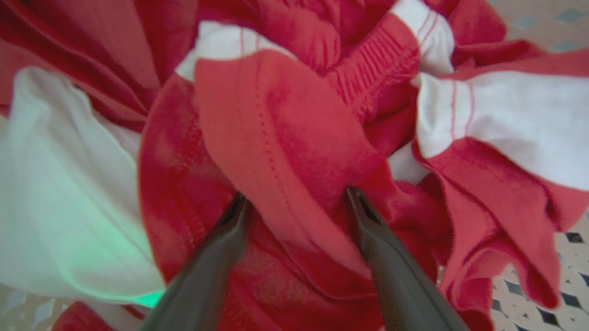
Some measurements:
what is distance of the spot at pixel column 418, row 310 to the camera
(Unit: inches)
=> Looks like 2.2 in.
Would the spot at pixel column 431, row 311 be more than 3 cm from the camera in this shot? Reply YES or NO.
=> YES
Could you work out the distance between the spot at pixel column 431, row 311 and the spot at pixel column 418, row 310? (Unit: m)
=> 0.003 m or so.
